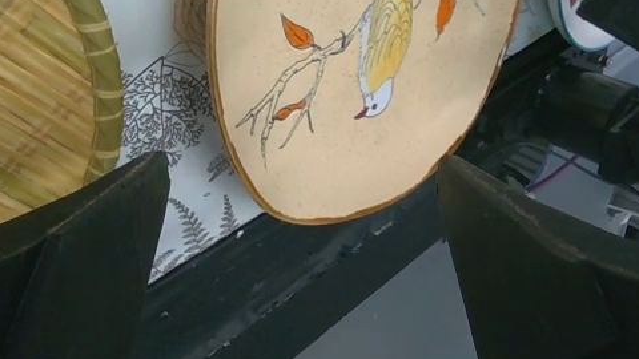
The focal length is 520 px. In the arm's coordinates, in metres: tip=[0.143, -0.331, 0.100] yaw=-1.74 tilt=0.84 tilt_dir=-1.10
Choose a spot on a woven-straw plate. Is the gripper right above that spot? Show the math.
Woven-straw plate: at (7, 77)
Going straight down, the gripper lands at: (168, 88)
Offset right in the picture ~ -0.056 m
Offset up in the picture ~ 0.022 m
Picture right, in the arm's axes = (cos(yaw), sin(yaw)) = (cos(-1.74), sin(-1.74)) = (-0.168, -0.986)
Picture up, in the arm's axes = (-sin(yaw), cos(yaw)) = (0.986, -0.168)
Move = offset right * picture right + offset up * picture up = -0.056 * (-0.168, -0.986) + 0.022 * (0.986, -0.168) = (0.031, 0.052) m
Target = tip + move = (0.143, -0.331) + (0.031, 0.052) = (0.174, -0.279) m
Length of the move = sqrt(0.031**2 + 0.052**2) = 0.061 m
Lined up (within 0.02 m)? 0.061 >= 0.02, so no
